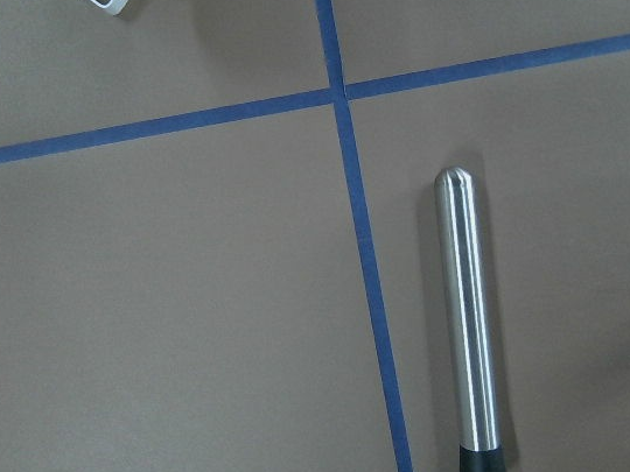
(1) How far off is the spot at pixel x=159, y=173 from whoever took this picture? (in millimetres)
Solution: It's 347 millimetres away.
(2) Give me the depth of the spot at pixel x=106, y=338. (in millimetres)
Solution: About 358 millimetres.
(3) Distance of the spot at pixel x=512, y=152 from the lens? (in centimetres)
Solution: Estimated at 34 centimetres.
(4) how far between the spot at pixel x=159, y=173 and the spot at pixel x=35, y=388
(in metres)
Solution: I'd say 0.16 metres.
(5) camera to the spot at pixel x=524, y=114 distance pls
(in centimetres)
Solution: About 33 centimetres.
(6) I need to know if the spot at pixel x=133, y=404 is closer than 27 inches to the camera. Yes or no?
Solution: Yes
